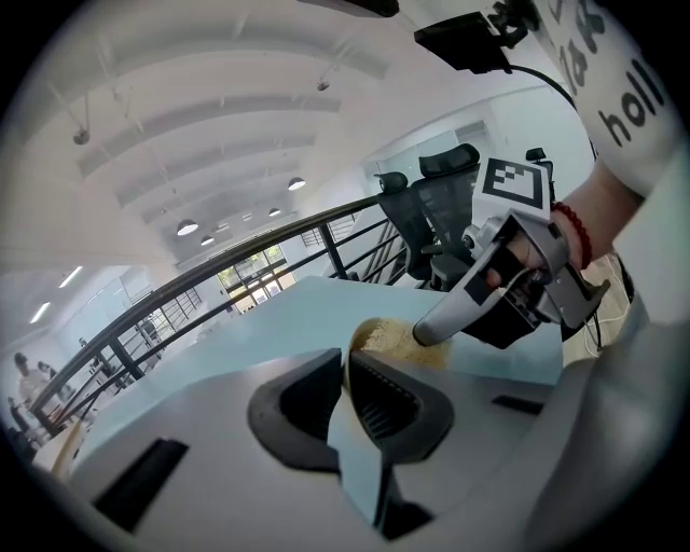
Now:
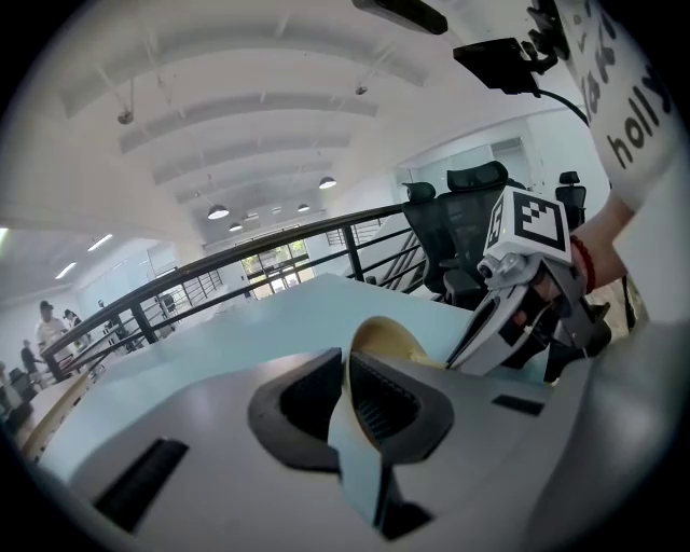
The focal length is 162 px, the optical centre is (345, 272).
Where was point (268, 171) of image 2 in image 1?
[235, 178]
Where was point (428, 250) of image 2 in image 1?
[407, 239]
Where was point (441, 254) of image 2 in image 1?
[420, 242]
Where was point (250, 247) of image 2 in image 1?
[225, 258]
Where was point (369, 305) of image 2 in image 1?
[362, 302]
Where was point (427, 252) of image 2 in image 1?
[407, 241]
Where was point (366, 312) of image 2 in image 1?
[362, 313]
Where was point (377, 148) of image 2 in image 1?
[343, 144]
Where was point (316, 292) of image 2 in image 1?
[302, 296]
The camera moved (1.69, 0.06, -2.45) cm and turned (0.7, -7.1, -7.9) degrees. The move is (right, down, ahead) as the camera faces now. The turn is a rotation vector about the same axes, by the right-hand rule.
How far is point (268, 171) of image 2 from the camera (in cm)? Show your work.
Match in image 1: (235, 178)
Lens distortion: too large to triangulate
Depth ≈ 393.9 cm
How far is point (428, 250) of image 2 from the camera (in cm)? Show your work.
Match in image 1: (407, 239)
Lens distortion: small
Without the rotation = (407, 239) rotated by (-0.7, 7.1, 7.9) degrees = (435, 250)
Shift in x = 435 − 428 = 7 px, too small to triangulate
Depth ≈ 95.6 cm
